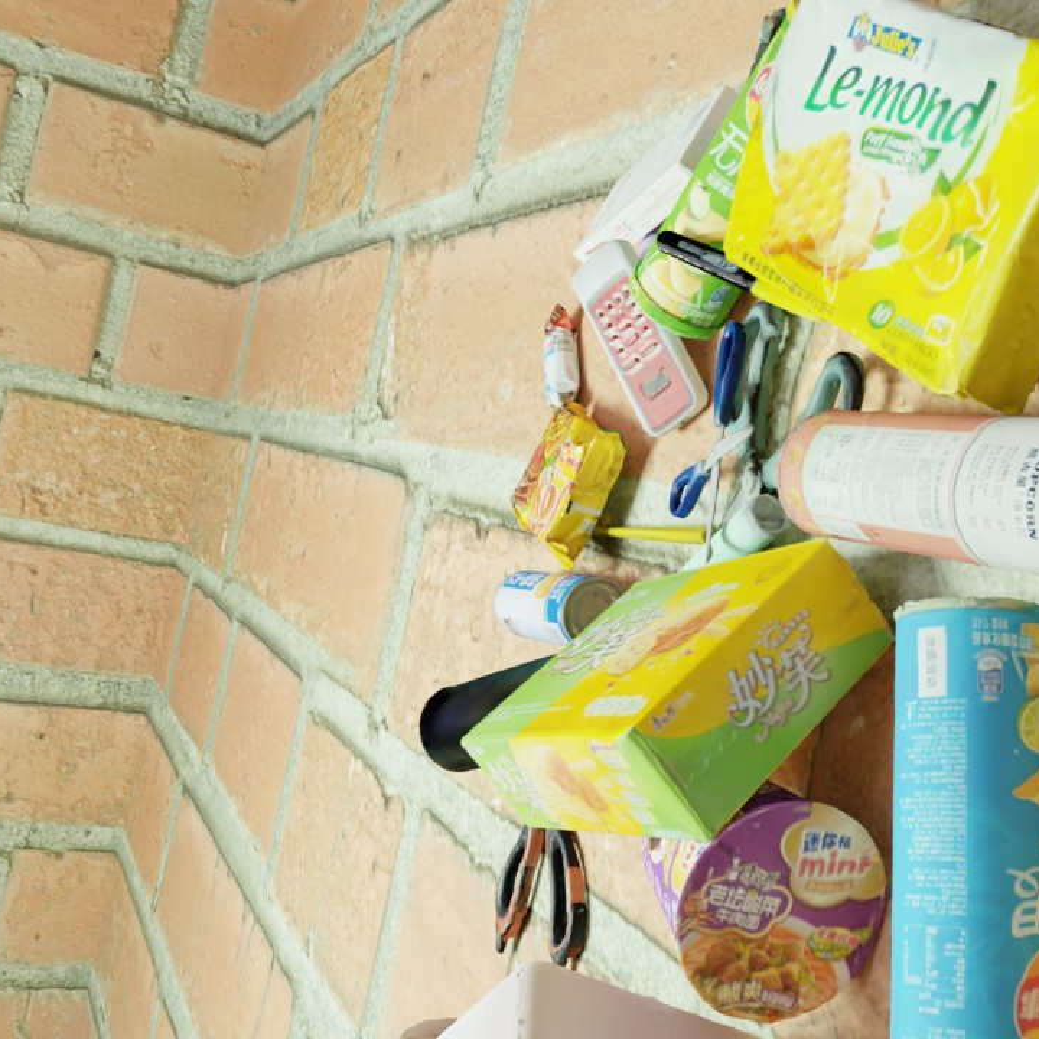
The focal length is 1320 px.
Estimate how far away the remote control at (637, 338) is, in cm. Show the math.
Edges: (594, 250), (682, 425)
True size parallel to the image plane ≈ 13.5 cm
Apparent size = sqrt((682 - 594)^2 + (425 - 250)^2) = 196 px
Distance = focal length * true size / apparent size = 1320 * 13.5 / 196 = 90.9 cm
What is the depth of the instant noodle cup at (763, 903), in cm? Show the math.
Edges: (677, 948), (881, 852)
True size parallel to the image plane ≈ 11.5 cm
Apparent size = sqrt((881 - 677)^2 + (948 - 852)^2) = 225 px
Distance = focal length * true size / apparent size = 1320 * 11.5 / 225 = 67.5 cm
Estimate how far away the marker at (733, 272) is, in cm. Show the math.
Edges: (656, 241), (815, 315)
True size parallel to the image plane ≈ 10.6 cm
Apparent size = sqrt((815 - 656)^2 + (315 - 241)^2) = 175 px
Distance = focal length * true size / apparent size = 1320 * 10.6 / 175 = 80.0 cm
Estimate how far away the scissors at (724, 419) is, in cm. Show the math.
Edges: (740, 322), (686, 566)
True size parallel to the image plane ≈ 15.3 cm
Apparent size = sqrt((740 - 686)^2 + (566 - 322)^2) = 250 px
Distance = focal length * true size / apparent size = 1320 * 15.3 / 250 = 80.8 cm
